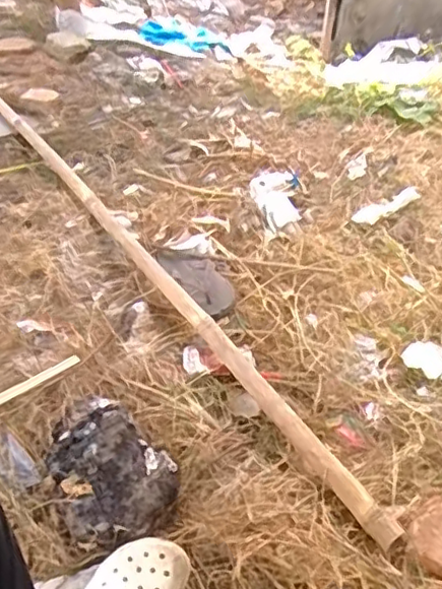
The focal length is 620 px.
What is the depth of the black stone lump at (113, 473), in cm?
92.3
